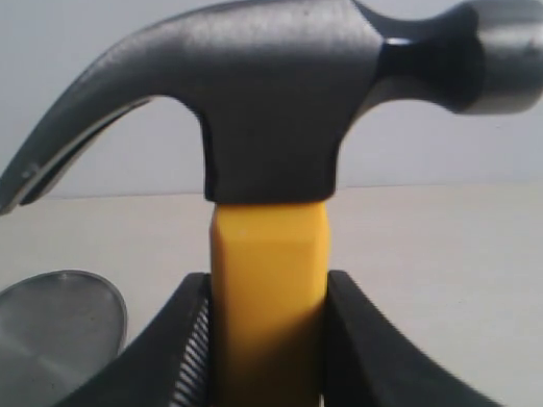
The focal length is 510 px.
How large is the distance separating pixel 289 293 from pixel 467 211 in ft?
1.856

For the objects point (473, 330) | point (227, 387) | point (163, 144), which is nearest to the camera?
point (227, 387)

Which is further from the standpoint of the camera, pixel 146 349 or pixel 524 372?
pixel 524 372

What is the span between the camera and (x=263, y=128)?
89 millimetres

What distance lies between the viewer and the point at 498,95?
0.085 metres

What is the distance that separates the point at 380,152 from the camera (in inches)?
25.28

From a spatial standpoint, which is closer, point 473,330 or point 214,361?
point 214,361

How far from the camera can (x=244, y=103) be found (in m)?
0.087

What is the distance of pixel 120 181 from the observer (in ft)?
2.421

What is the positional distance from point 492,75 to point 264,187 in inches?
1.68

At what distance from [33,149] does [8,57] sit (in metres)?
0.619

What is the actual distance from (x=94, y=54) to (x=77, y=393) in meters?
0.600

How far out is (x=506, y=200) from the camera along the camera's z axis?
24.41 inches

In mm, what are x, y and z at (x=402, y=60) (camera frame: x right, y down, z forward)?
(22, -24, 87)

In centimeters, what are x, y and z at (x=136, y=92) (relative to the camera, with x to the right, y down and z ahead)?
(-2.4, -1.9, 8.8)

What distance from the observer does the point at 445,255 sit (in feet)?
1.878

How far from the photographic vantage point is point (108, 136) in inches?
26.92

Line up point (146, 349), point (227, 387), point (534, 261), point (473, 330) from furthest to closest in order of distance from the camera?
point (534, 261)
point (473, 330)
point (227, 387)
point (146, 349)

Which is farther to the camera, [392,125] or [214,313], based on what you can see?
[392,125]

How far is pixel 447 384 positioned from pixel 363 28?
56 millimetres

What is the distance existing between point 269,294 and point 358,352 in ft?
0.067

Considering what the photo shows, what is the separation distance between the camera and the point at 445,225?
0.606 m

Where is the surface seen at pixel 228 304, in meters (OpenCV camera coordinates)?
(-0.008, 0.019, 0.098)
